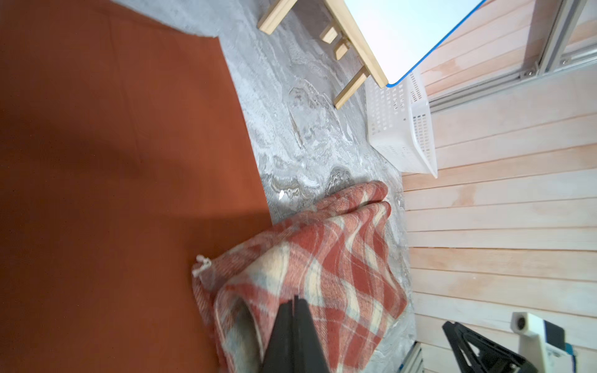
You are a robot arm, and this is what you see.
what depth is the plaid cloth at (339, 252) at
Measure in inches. 10.8in
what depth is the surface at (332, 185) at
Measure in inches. 13.6in
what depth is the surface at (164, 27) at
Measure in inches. 6.5in
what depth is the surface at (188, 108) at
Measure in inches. 6.5in
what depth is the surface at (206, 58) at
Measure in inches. 7.5in
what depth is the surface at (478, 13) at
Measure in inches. 17.6in
